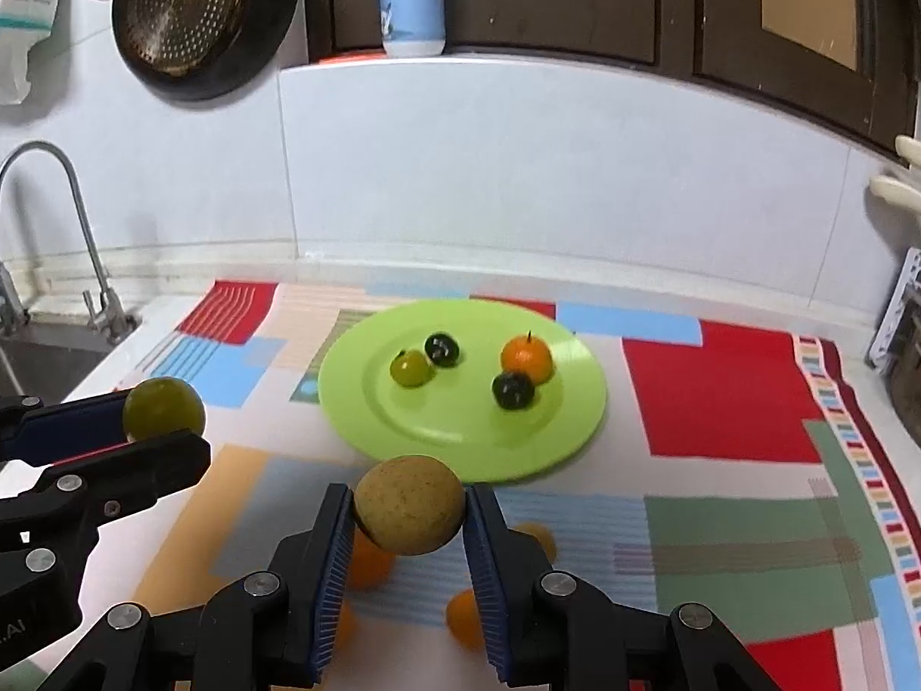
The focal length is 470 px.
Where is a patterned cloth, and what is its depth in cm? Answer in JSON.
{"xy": [735, 480], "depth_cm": 27.2}
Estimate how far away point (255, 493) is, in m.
0.29
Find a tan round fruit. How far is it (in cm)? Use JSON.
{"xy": [407, 500], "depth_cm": 10.5}
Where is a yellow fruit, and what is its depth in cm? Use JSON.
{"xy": [164, 405], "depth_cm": 12.8}
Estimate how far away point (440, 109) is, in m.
0.37
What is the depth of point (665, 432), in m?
0.32
